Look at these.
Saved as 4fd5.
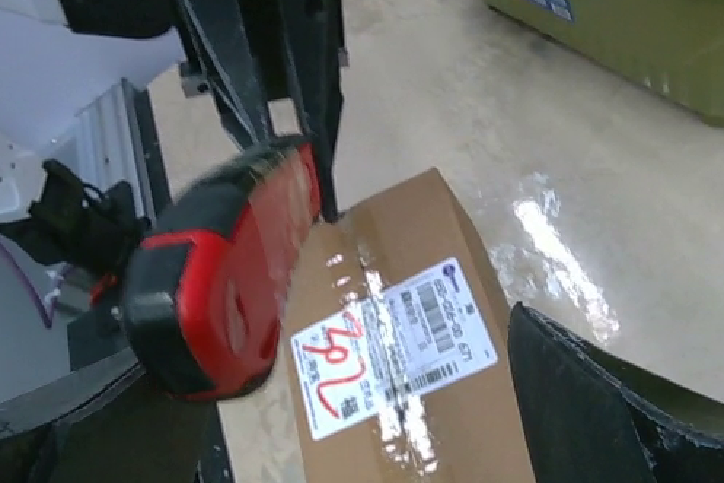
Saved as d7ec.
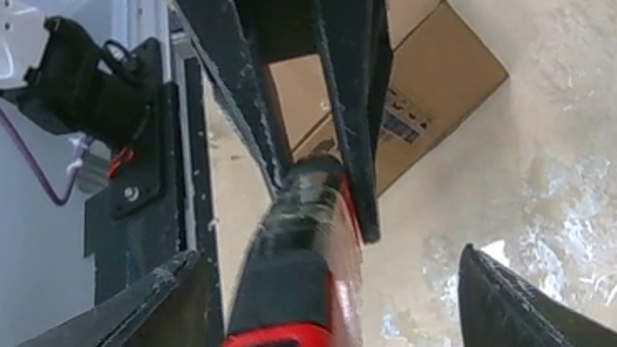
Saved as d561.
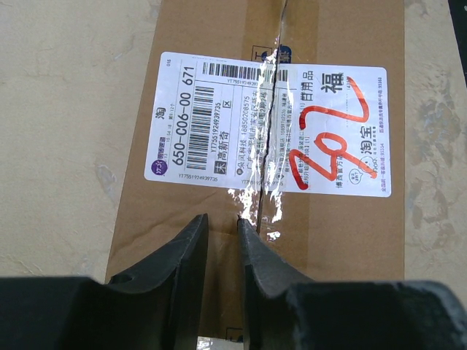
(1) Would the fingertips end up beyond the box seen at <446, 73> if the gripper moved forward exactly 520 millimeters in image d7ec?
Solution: Yes.
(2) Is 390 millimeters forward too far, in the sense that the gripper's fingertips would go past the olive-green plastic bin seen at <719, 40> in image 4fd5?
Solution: Yes.
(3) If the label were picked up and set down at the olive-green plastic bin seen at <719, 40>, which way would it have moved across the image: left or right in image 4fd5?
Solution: Right.
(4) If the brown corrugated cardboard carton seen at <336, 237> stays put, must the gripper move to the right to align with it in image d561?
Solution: Yes.
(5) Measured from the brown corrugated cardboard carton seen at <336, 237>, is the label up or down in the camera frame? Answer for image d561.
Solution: Up.
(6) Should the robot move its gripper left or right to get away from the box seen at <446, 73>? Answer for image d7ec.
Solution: Left.
